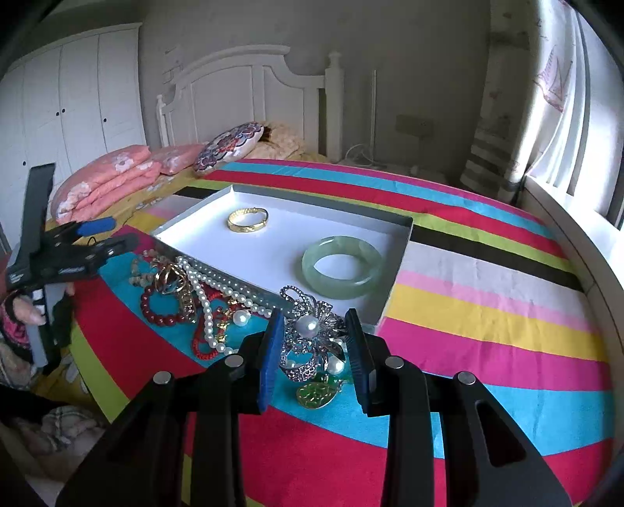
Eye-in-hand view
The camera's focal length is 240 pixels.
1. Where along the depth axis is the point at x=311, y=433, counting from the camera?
12.4 centimetres
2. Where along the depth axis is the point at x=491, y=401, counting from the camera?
5.0 centimetres
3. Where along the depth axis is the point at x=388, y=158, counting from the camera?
106.1 centimetres
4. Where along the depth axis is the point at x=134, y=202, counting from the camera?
88.3 centimetres
